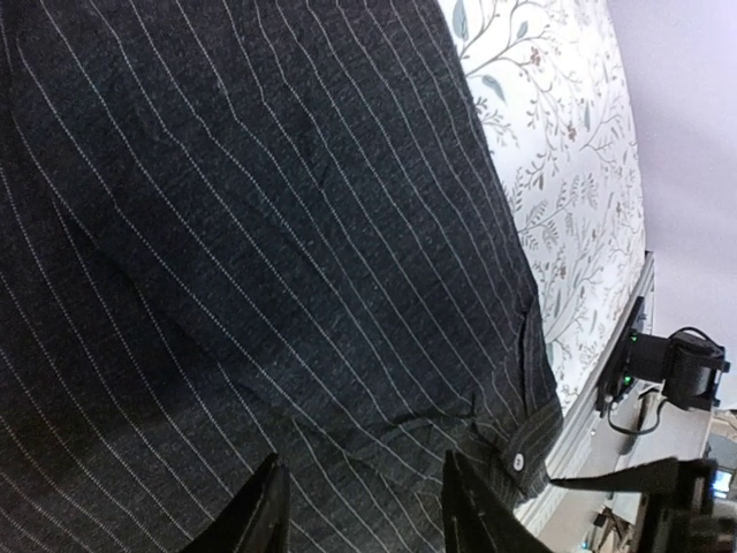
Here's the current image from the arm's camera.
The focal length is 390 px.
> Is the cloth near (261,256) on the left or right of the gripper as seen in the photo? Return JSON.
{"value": "left"}
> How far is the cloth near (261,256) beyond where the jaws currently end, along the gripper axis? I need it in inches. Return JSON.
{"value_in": 2.0}
